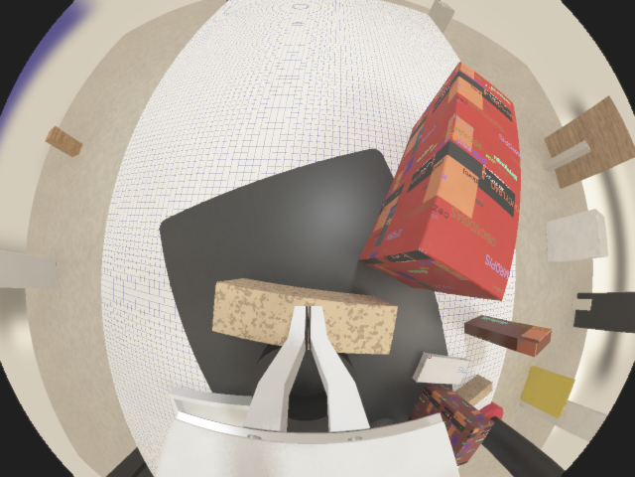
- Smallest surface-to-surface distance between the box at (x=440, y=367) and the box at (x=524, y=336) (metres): 0.03 m
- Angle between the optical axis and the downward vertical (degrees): 8 degrees
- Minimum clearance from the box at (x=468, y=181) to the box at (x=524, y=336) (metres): 0.10 m
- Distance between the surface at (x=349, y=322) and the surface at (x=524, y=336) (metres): 0.19 m
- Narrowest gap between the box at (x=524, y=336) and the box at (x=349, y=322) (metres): 0.14 m
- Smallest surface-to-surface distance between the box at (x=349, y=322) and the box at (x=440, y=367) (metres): 0.08 m
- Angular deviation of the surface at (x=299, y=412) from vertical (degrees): 0 degrees
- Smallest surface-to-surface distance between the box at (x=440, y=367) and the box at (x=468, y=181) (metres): 0.08 m
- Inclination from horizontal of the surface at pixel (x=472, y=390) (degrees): 89 degrees
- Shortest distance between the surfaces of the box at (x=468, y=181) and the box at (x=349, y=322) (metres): 0.03 m
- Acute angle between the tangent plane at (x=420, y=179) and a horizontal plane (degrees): 90 degrees
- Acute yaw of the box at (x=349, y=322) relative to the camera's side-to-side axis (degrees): 8 degrees
